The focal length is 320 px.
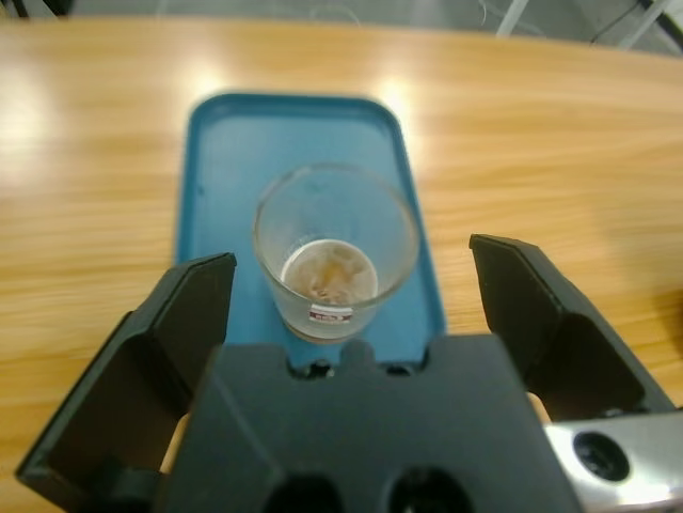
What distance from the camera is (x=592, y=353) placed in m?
0.069

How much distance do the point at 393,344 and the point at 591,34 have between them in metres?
2.708

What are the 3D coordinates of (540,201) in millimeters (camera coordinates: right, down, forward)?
(167, -66, 276)

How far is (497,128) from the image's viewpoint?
0.305 m

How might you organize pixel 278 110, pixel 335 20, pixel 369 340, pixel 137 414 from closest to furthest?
pixel 137 414 < pixel 369 340 < pixel 278 110 < pixel 335 20

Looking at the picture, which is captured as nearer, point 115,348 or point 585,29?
point 115,348

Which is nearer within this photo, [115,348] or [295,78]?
[115,348]

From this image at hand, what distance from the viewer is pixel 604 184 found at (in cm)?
29.6

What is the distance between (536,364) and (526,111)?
0.333 metres

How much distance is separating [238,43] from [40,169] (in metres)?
0.202

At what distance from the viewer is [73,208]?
217 millimetres

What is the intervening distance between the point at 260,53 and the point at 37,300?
272 millimetres

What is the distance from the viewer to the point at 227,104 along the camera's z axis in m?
0.262

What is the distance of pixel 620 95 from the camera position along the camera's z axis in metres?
0.358

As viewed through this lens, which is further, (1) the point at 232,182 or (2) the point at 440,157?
(2) the point at 440,157

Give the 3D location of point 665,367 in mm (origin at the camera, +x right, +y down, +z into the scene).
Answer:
(235, 67, 229)

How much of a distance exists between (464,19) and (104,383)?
2.338 metres

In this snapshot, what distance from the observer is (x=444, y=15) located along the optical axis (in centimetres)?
174.1

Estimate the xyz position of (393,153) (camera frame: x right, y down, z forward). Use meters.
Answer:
(0.038, -0.106, 0.271)

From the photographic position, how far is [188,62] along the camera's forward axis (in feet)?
0.929

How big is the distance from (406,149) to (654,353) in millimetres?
246

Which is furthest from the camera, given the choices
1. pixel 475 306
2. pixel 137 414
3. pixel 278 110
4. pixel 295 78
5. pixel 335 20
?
pixel 335 20

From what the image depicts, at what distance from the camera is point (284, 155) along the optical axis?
25.6 cm
